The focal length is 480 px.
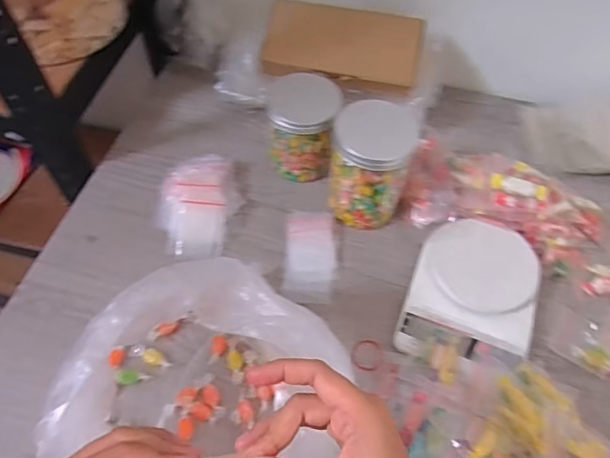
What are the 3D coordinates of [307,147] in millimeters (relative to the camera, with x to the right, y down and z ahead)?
(3, -99, 584)

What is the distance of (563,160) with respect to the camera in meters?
0.638

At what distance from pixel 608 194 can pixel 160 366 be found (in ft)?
2.022

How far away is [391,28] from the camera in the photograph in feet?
2.095

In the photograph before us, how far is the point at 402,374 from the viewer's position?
46.4 cm

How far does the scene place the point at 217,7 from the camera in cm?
73.2

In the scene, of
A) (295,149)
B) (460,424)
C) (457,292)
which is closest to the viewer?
(460,424)

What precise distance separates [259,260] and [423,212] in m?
0.204

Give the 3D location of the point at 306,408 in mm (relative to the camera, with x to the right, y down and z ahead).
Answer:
(1, 98, 262)

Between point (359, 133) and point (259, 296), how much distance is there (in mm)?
221

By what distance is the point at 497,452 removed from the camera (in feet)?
1.339

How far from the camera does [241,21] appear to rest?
73.8cm

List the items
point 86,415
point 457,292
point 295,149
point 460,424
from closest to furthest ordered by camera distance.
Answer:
point 86,415 → point 460,424 → point 457,292 → point 295,149

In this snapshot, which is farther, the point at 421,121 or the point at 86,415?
the point at 421,121

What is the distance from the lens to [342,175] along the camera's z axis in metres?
0.539

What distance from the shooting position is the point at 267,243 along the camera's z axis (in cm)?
57.6

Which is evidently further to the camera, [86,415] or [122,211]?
[122,211]

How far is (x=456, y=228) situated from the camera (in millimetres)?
555

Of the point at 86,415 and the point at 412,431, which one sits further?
the point at 412,431

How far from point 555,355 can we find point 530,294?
6.6 cm

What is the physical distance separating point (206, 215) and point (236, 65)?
0.235m

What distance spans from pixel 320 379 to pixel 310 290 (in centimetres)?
28.1

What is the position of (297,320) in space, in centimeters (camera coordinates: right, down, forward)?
(-0.6, 7.2, 37.7)
